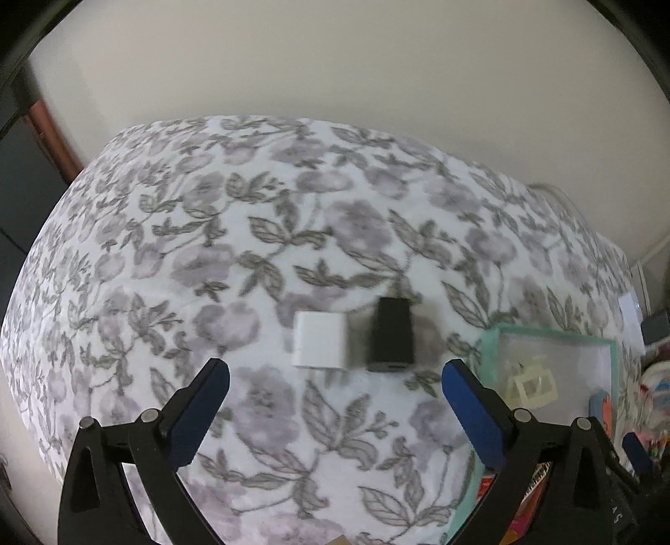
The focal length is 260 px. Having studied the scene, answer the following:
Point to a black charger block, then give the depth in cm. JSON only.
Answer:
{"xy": [390, 335], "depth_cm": 17.0}

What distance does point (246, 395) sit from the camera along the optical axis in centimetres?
18.5

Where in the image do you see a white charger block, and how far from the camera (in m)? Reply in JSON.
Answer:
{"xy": [320, 341], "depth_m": 0.181}

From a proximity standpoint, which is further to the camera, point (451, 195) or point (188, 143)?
point (188, 143)

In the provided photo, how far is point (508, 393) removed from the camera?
6.91 inches

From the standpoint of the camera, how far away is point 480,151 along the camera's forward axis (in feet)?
1.014

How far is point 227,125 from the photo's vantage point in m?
0.345

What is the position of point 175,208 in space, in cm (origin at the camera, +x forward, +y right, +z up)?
(26.8, -19.8, 10.0)

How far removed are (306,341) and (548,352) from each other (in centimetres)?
24.3

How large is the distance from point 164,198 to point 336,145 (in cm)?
24.3

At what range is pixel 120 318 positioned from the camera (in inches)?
8.12

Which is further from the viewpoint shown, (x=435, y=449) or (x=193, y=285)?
(x=193, y=285)

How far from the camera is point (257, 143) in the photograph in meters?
0.314

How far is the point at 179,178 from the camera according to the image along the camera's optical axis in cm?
29.2

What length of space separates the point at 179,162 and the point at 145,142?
0.181 meters

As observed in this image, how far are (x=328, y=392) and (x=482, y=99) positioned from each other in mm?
401

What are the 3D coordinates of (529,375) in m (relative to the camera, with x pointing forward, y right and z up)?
(0.164, 0.167, -0.074)

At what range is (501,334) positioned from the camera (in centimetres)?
19.5

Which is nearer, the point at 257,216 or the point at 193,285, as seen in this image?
the point at 193,285
